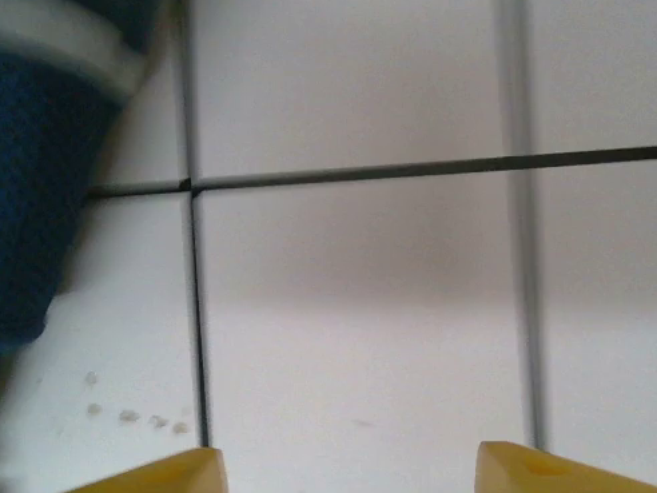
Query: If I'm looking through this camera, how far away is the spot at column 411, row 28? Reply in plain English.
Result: The camera is 16 cm from the spot at column 411, row 28.
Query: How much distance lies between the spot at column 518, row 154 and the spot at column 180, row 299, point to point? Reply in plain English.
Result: About 11 cm, straight-line.
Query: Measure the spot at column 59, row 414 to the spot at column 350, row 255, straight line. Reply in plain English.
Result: That's roughly 11 cm.
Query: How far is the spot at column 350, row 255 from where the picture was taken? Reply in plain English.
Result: Somewhere near 16 cm.
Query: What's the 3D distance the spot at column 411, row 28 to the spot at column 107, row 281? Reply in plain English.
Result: Estimated: 12 cm.
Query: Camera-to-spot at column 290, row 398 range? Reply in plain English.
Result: The camera is 16 cm from the spot at column 290, row 398.
